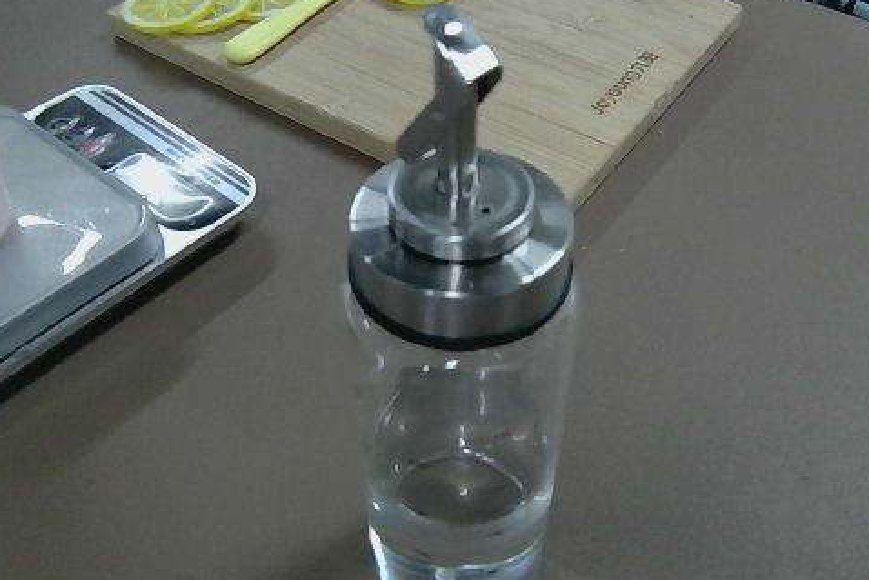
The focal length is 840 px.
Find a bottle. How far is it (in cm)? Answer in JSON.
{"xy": [460, 297], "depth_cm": 17.4}
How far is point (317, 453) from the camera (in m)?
0.334
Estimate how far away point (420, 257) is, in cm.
17.8
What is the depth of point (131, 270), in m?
0.369
